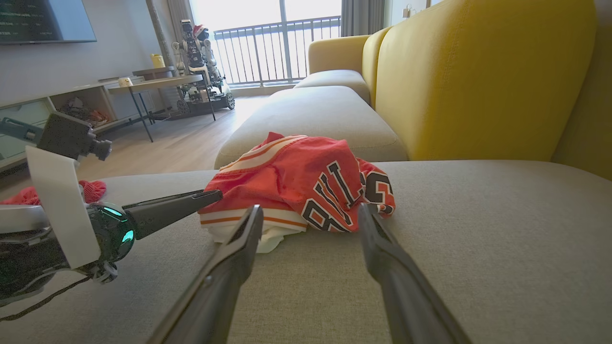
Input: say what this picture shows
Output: A crumpled red jersey lies on a grey sofa seat in front of a gripper, with another robot arm reaching in from the left.
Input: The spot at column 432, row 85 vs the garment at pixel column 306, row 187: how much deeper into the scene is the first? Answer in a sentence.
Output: The gap is 11.5 inches.
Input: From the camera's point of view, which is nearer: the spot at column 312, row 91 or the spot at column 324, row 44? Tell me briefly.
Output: Looks like the spot at column 312, row 91.
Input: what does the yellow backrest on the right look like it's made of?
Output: Fabric upholstery
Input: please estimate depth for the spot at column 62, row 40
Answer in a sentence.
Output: It's roughly 78.3 inches from the lens.
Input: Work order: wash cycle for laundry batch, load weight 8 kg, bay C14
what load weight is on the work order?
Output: The load weight is 8 kg.
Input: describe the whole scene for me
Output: It's a living room seen from low over a grey sofa seat with yellow backrests along the right. A crumpled red garment with black and white lettering sits in the middle, with dark gripper fingers in front and a second robot arm on the left. Behind are a table, some wheeled equipment and a bright balcony door with a railing.
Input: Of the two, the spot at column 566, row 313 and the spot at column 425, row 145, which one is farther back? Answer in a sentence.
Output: I think the spot at column 425, row 145.
